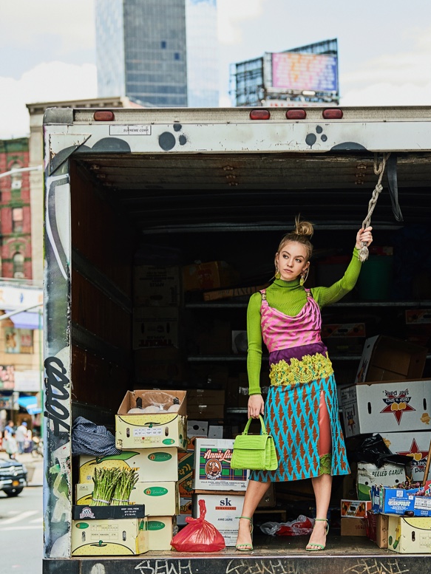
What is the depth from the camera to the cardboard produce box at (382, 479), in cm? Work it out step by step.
Opposite edges: (356, 480), (406, 480)
Actual size across the view: about 33.6 cm
Size in pixels = 406 - 356 = 50 px
Focal length: about 990 px
Distance = focal length * actual size / size in pixels = 990 * 33.6 / 50 = 665.3 cm
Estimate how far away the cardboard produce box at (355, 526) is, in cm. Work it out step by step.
Opposite edges: (340, 526), (366, 526)
Actual size across the view: about 16.7 cm
Size in pixels = 366 - 340 = 26 px
Distance = focal length * actual size / size in pixels = 990 * 16.7 / 26 = 635.9 cm
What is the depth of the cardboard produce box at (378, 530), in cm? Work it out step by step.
Opposite edges: (380, 514), (379, 548)
Actual size across the view: about 19.6 cm
Size in pixels = sqrt((380 - 379)^2 + (548 - 514)^2) = 34 px
Distance = focal length * actual size / size in pixels = 990 * 19.6 / 34 = 570.7 cm
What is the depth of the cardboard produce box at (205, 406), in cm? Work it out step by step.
Opposite edges: (186, 405), (224, 405)
Actual size across the view: about 29.4 cm
Size in pixels = 224 - 186 = 38 px
Distance = focal length * actual size / size in pixels = 990 * 29.4 / 38 = 765.9 cm
